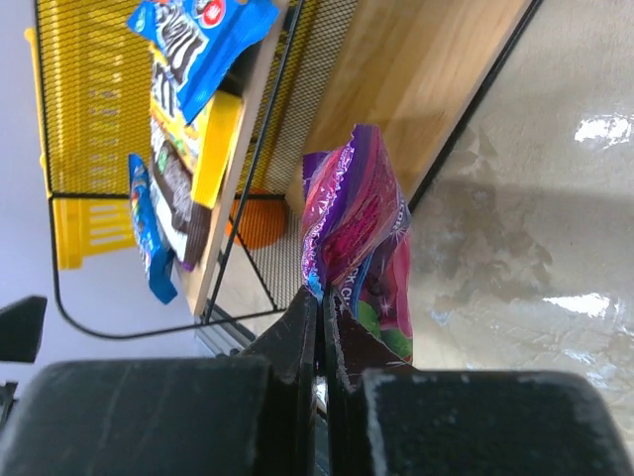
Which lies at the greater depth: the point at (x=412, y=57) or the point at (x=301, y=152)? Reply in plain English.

The point at (x=301, y=152) is farther.

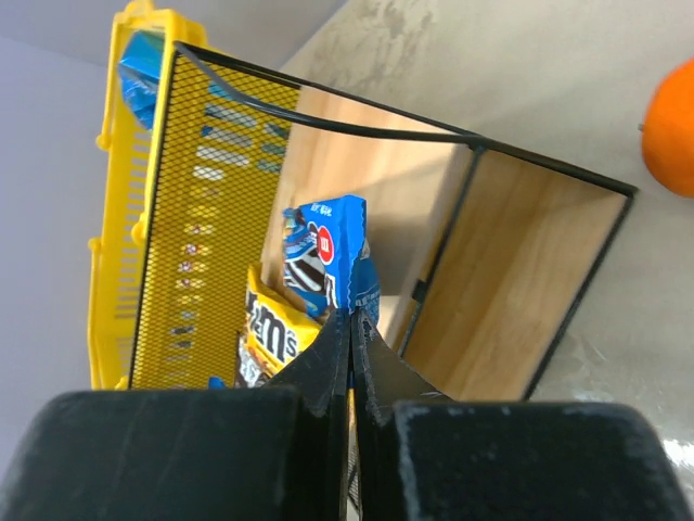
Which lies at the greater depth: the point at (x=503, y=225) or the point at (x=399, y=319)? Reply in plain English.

The point at (x=503, y=225) is farther.

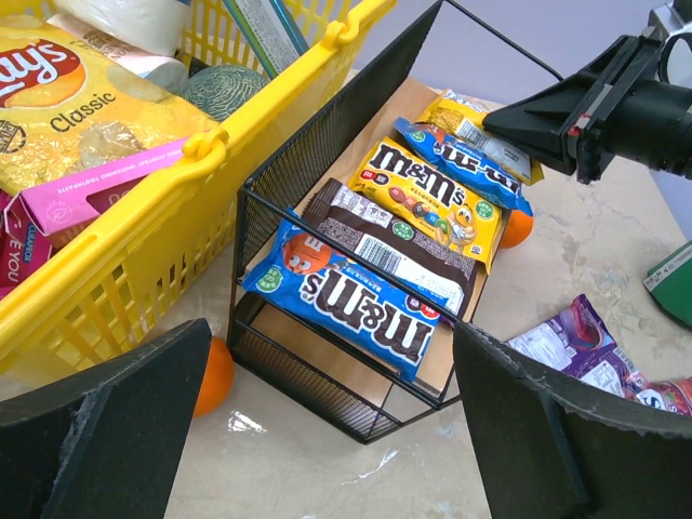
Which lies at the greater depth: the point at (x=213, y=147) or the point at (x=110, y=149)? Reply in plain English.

The point at (x=110, y=149) is farther.

